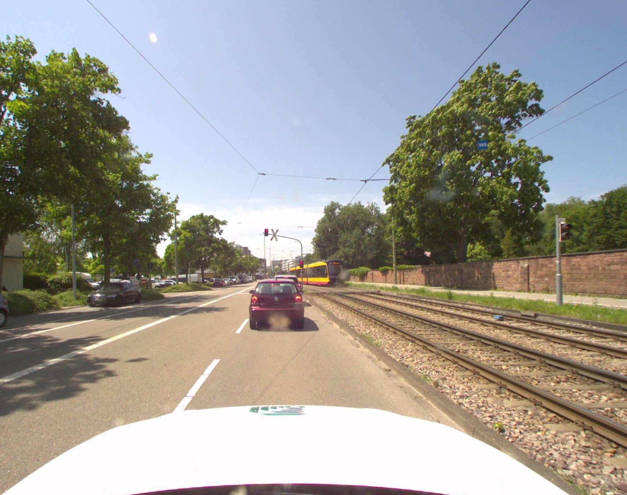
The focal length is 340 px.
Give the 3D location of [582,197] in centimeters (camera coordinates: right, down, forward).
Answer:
(5841, -1037, 8473)

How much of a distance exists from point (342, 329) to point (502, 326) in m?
4.46

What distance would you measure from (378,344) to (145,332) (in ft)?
20.2

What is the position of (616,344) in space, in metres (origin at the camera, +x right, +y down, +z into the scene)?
(6.43, 2.10, 8.06)

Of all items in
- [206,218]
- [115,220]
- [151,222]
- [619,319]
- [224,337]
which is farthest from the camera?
[206,218]

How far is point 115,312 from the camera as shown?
51.0 feet

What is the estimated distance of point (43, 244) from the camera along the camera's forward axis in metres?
28.5

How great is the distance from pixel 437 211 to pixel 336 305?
41.6ft

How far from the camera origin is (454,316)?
41.8 feet

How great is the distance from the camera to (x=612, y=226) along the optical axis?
70.8 m

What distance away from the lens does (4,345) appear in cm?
724

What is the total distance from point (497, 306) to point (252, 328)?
10.2 m

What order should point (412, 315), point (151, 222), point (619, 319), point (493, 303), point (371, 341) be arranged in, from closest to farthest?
1. point (371, 341)
2. point (619, 319)
3. point (412, 315)
4. point (493, 303)
5. point (151, 222)

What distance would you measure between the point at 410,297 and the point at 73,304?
66.0ft

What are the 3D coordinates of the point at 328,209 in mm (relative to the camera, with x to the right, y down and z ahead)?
(2814, -8227, 79384)

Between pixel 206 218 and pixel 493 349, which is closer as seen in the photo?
pixel 493 349

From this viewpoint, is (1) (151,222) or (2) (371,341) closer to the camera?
(2) (371,341)

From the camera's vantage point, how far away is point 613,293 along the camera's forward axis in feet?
54.2

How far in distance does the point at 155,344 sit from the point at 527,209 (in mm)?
28215

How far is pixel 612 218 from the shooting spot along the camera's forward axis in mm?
70599

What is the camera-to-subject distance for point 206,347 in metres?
6.91

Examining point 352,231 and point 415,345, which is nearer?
point 415,345

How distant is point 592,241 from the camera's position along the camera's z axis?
7249cm
